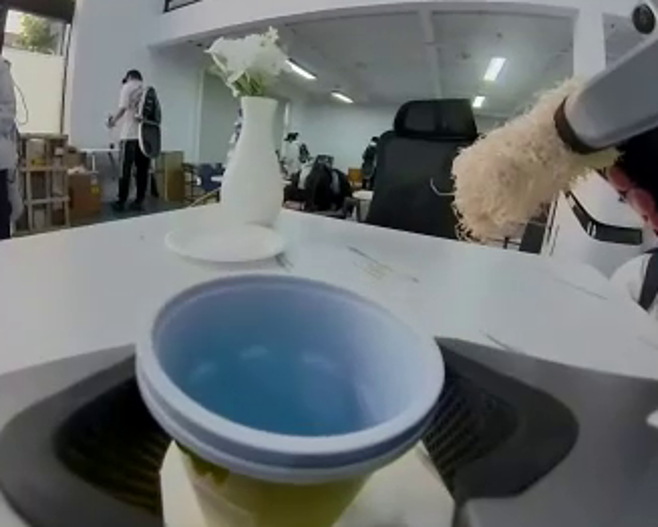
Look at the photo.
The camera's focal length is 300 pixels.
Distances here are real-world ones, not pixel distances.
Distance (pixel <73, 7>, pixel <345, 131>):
4.66m.
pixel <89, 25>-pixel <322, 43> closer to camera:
Pixel <89, 25>.
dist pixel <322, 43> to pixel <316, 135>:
1.82m.
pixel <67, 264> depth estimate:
0.24m.
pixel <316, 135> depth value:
5.21m.
